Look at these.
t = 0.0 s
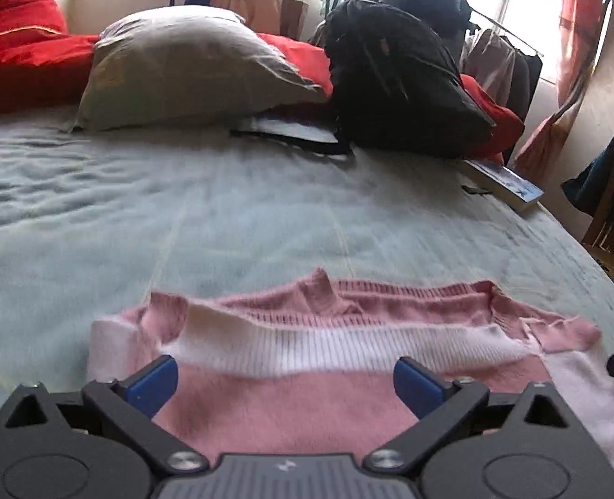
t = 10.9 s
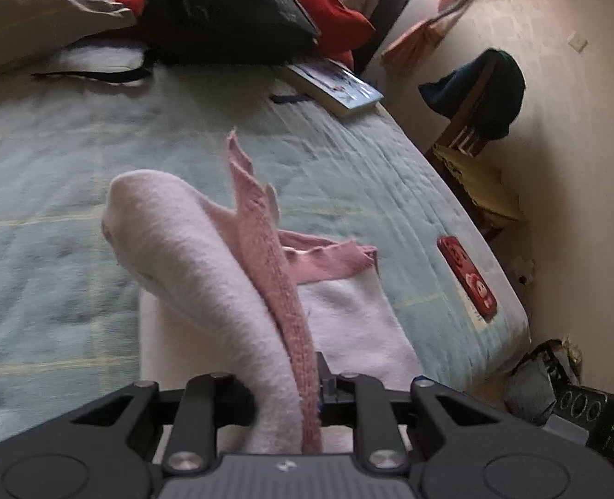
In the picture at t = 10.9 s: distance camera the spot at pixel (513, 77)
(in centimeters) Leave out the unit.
105.1
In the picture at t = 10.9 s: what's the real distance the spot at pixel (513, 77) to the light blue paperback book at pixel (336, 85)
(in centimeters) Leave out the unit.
84.4
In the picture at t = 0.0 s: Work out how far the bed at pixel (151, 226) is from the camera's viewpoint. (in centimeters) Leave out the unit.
29.2
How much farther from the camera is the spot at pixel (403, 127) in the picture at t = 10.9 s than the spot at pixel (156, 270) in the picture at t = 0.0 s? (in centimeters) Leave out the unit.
171.8
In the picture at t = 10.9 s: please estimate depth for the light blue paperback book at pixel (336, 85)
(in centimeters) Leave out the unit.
77.9
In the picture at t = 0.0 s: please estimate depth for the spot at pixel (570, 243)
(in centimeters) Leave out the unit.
63.6
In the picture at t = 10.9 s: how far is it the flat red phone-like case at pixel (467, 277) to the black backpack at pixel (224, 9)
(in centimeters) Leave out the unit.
64.1
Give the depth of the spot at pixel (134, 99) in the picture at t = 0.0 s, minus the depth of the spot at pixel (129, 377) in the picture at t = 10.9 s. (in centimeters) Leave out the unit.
25.5
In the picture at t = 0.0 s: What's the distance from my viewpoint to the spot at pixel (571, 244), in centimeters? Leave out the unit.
64.1
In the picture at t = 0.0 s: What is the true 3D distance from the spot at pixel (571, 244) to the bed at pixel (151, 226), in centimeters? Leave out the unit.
85.2
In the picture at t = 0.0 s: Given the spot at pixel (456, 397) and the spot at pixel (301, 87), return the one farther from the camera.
spot at pixel (301, 87)
